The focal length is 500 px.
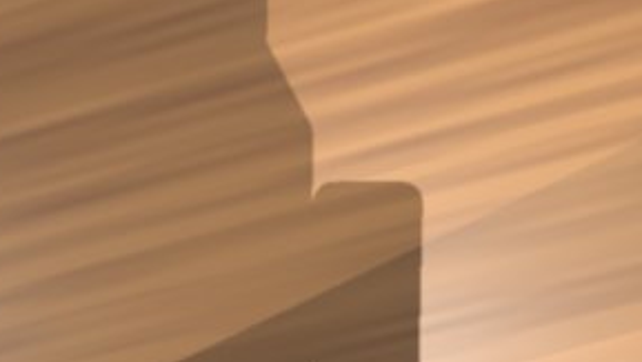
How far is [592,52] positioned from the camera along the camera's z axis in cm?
9.1

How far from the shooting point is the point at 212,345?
82 mm

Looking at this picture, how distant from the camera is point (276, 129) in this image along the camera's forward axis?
85mm

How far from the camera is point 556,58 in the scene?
0.090m
